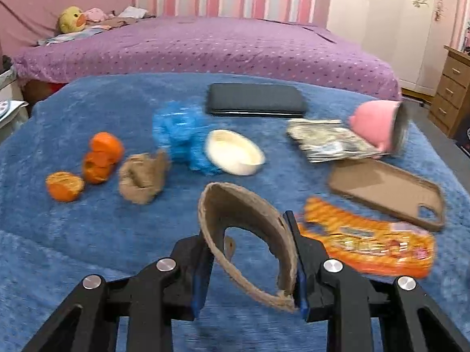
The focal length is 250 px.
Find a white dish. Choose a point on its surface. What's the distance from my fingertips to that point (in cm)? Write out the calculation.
Where the fingertips would meet: at (247, 223), depth: about 13.1 cm
White dish: at (235, 151), depth: about 25.9 cm
Ahead = object depth - fingertip depth = 25.9 - 13.1 = 12.8 cm
Right of the fingertips: about -1.3 cm
Down from the fingertips: about -4.2 cm
Total distance = sqrt(ahead^2 + right^2 + down^2) = sqrt(12.8^2 + (-1.3)^2 + (-4.2)^2) = 13.5 cm
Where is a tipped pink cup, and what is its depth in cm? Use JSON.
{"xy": [380, 123], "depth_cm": 28.6}
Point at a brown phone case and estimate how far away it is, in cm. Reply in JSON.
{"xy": [390, 191], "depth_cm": 25.0}
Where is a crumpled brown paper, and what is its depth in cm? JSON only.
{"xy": [144, 175], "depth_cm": 20.6}
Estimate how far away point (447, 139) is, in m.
1.61
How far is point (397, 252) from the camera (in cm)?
17.8
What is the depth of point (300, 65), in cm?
93.5
